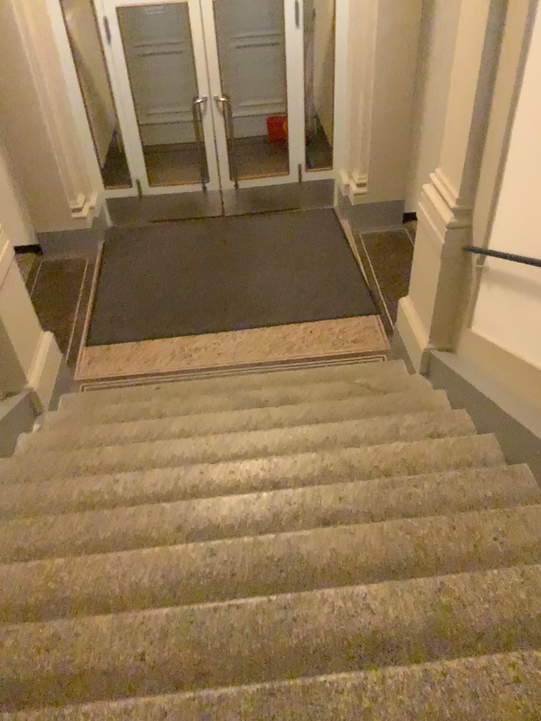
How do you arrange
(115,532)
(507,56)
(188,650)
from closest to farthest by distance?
(188,650) → (115,532) → (507,56)

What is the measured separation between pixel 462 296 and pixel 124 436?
2160mm

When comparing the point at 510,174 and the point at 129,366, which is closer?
the point at 510,174

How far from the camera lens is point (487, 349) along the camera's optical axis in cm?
336

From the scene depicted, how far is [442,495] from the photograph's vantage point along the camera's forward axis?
2.59m

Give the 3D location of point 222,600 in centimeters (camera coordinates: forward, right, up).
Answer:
(208, -16, -85)

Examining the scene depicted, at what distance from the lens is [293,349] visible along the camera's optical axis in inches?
191

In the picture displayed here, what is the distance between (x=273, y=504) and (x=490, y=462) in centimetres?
105

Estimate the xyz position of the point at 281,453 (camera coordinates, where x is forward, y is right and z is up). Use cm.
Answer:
(318, 7, -53)

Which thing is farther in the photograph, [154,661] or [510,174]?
[510,174]

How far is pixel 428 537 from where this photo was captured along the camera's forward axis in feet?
7.60

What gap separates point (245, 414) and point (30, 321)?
4.99 ft

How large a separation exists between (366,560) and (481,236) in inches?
75.1

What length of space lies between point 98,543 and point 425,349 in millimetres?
2554

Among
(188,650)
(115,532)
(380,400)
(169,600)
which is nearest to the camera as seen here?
(188,650)

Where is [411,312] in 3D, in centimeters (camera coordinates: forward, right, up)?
(432, 102, 29)

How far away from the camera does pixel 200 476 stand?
9.84ft

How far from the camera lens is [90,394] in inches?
168

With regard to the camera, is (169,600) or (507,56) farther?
(507,56)

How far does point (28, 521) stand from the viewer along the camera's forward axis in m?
2.69

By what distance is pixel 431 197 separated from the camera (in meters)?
3.60

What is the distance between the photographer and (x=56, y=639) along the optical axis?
6.41ft

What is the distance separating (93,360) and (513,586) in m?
3.67
